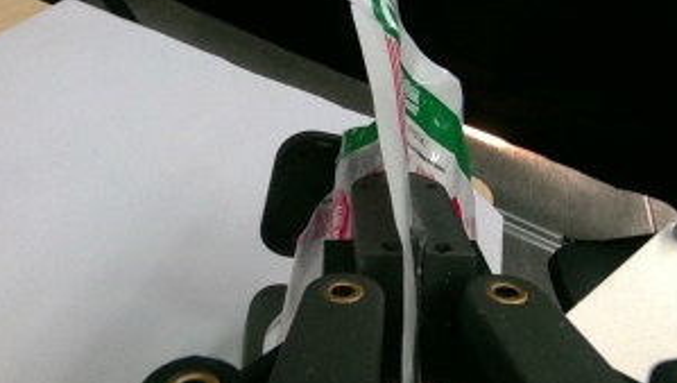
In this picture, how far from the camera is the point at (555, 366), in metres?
approximately 0.057 metres
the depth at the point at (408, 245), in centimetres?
approximately 8.5 centimetres
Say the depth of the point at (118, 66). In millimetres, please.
approximately 473 millimetres
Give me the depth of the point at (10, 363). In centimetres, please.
approximately 28.2 centimetres
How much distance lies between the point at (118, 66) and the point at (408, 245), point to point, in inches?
approximately 18.3 inches
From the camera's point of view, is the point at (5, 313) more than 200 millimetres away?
yes
